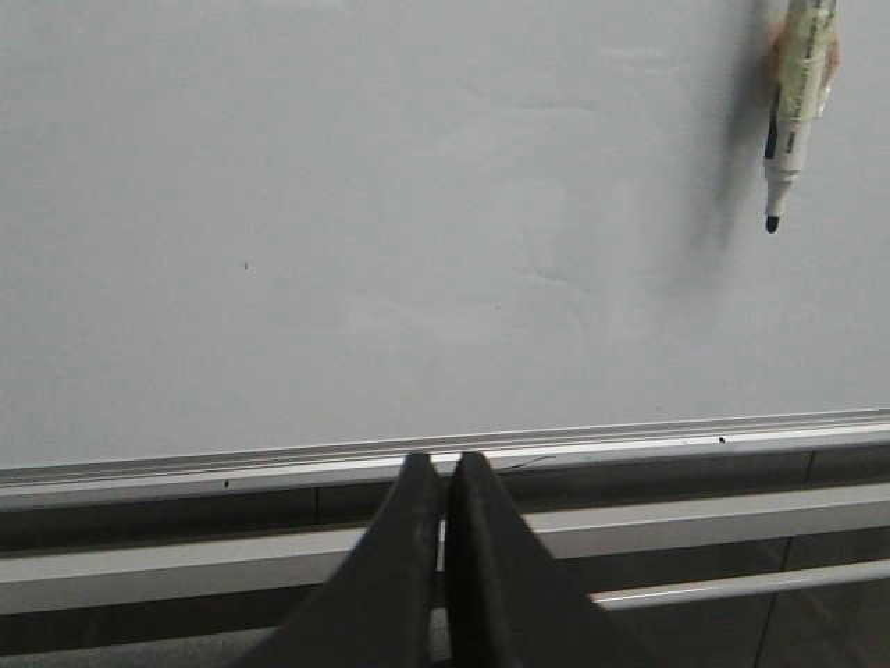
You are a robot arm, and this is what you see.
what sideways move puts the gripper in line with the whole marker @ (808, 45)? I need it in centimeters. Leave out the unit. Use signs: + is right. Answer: 13.4
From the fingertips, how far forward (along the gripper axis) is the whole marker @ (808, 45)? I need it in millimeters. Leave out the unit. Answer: 169
